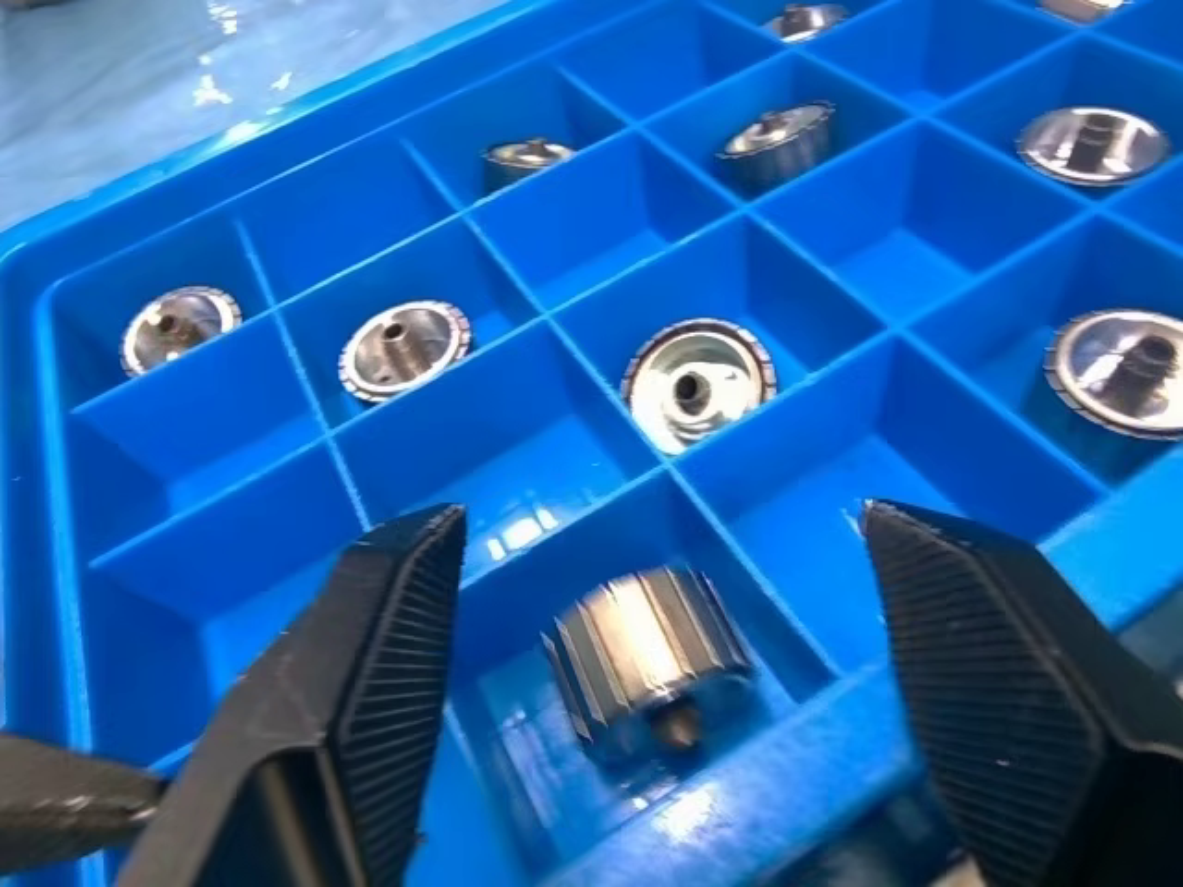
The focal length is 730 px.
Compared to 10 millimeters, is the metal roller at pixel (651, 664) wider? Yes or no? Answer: Yes.
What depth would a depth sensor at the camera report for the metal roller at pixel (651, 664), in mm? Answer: About 127 millimeters.
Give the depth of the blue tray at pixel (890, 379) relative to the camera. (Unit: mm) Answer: About 159 millimeters.
